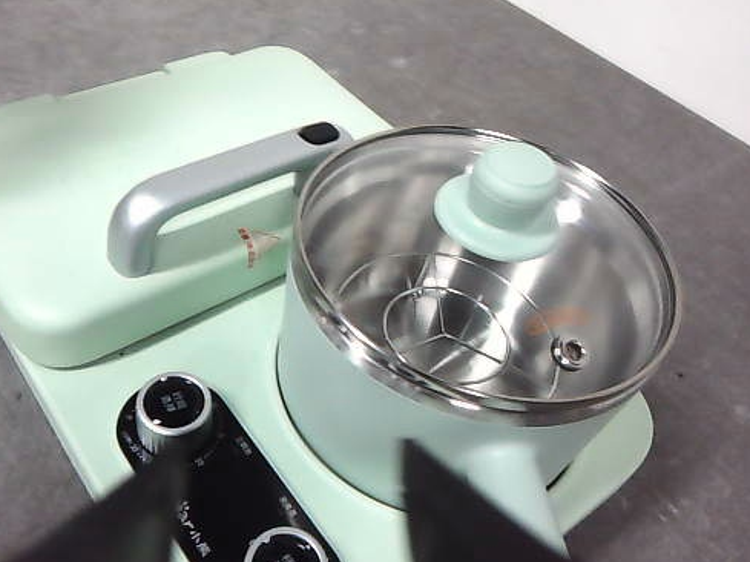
Relative to the camera, the lid knob at (494,209) sits at a depth of 25cm.
The real-world width of the lid knob at (494,209) is close to 4cm.
